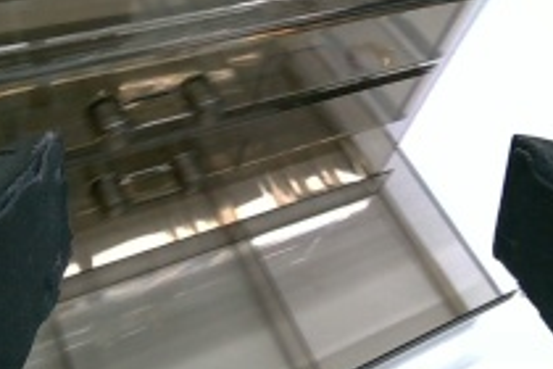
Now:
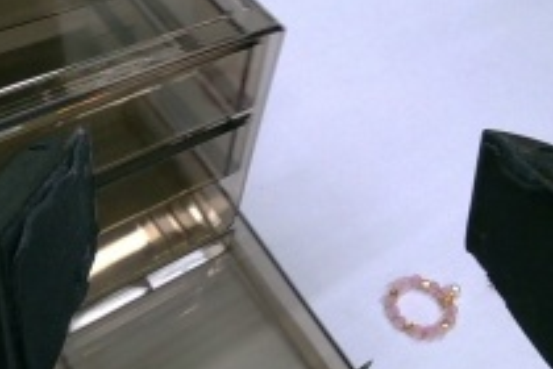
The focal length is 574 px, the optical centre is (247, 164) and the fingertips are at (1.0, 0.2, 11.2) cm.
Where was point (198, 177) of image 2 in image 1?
[361, 121]
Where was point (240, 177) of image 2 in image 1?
[405, 124]
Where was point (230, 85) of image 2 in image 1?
[421, 36]
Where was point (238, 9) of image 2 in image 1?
out of view
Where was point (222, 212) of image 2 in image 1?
[380, 155]
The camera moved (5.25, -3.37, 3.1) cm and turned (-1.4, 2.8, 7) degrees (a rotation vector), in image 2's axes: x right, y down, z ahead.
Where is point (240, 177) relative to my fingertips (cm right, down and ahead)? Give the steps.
In image 1: (405, 124)
Lens distortion: small
With the camera's turn undone = (405, 124) rotated by (1.4, -2.8, -7) degrees = (369, 93)
Shift in x = 369 - 240 = 129 px
Pixels from centre = 369 - 247 = 122 px
Depth = (focal length * move right - pixels from centre * move ahead) / shift = (574 * 5.25 - 122 * 3.1) / 129 = (3013.5 - 378.2) / 129 = 2635.3 / 129 = 20.4 cm
Right of the camera = (x - centre x) * depth / focal length = (240 - 247) * 20.4 / 574 = -0.2 cm
Down from the camera = (y - centre y) * depth / focal length = (177 - 164) * 20.4 / 574 = 0.5 cm
From the fingertips = (right, down, depth) - fingertips = (-0.2, 0.5, 20.4) - (1.0, 0.2, 11.2) = (-1.2, 0.3, 9.2) cm
Between the fingers? no
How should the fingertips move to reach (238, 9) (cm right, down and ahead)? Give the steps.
In image 1: out of view, so can't triangulate
Estimated depth ~ 15.6 cm
Right of the camera = (x - centre x) * depth / focal length = (238 - 247) * 15.6 / 574 = -0.2 cm
Down from the camera = (y - centre y) * depth / focal length = (9 - 164) * 15.6 / 574 = -4.2 cm
From the fingertips = (right, down, depth) - fingertips = (-0.2, -4.2, 15.6) - (1.0, 0.2, 11.2) = (-1.2, -4.4, 4.4) cm
Between the fingers? no
